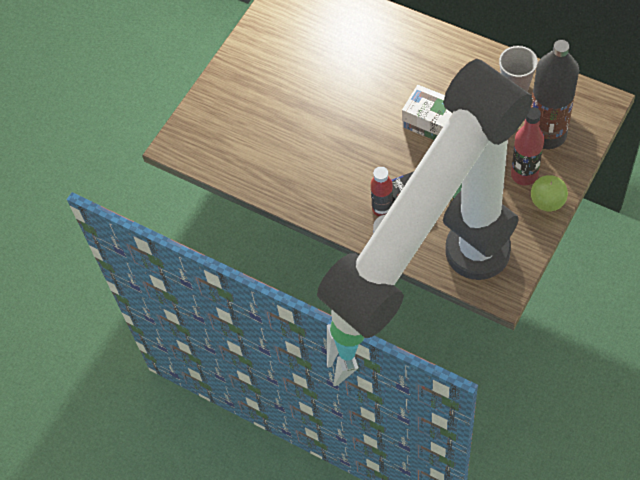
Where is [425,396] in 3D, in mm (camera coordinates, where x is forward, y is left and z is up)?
(2442, -211, -312)

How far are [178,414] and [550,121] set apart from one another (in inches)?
52.23

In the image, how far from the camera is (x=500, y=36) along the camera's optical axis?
312.5 centimetres

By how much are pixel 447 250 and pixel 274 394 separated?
64.6 centimetres

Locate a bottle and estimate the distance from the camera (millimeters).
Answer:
(381, 192), 2568 millimeters

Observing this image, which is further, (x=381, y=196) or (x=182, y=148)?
(x=182, y=148)

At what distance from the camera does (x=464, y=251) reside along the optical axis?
2.545 metres

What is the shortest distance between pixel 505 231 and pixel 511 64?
1.620ft

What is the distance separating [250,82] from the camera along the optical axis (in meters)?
2.857

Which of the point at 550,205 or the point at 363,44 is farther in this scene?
the point at 363,44

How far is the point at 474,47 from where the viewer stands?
286.2 centimetres

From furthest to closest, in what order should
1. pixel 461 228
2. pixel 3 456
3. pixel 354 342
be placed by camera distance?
1. pixel 3 456
2. pixel 461 228
3. pixel 354 342

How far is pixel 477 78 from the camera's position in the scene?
207.2 centimetres

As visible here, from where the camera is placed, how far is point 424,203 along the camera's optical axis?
2096 mm

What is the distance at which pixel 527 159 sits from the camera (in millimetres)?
2579

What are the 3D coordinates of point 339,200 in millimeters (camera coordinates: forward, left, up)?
(2684, -43, 87)

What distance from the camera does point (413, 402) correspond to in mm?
2506

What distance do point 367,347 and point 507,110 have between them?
0.590 meters
